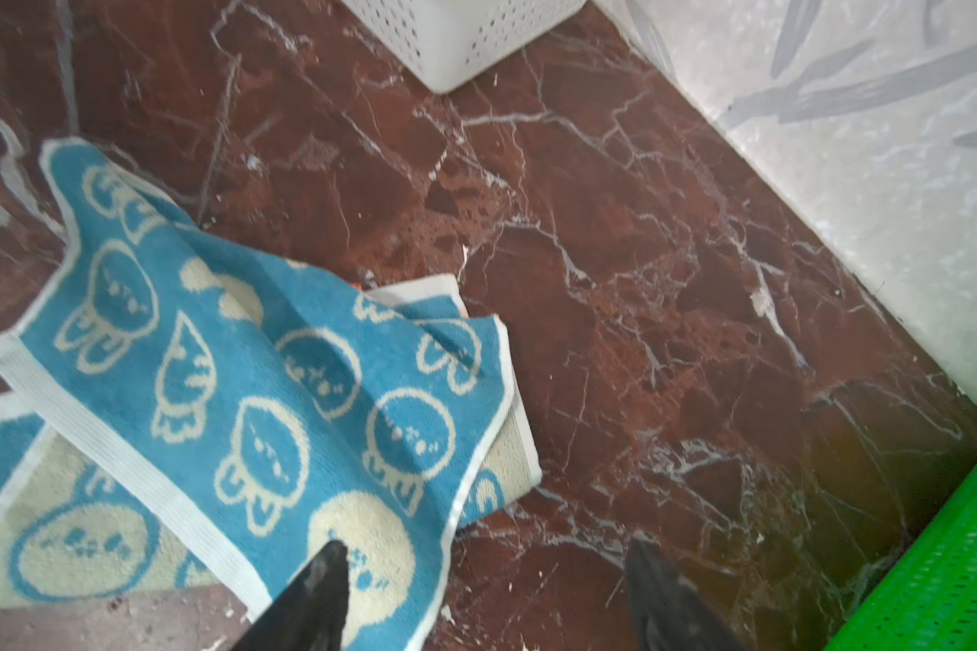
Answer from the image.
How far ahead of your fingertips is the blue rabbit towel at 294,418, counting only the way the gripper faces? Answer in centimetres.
approx. 9.1 centimetres

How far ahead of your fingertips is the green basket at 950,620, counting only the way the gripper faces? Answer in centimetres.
approx. 5.3 centimetres

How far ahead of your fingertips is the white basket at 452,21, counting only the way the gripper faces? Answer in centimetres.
approx. 24.0 centimetres

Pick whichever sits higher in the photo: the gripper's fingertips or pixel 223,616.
the gripper's fingertips

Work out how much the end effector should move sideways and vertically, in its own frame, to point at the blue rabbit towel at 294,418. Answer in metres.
0.087 metres left, then 0.032 metres down

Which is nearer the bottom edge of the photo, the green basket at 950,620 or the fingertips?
the green basket at 950,620

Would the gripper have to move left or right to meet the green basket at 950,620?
right

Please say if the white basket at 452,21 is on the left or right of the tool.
left

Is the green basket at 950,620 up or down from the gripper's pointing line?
down

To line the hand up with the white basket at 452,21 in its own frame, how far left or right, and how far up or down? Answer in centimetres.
1.5 centimetres left, then 13.6 centimetres up

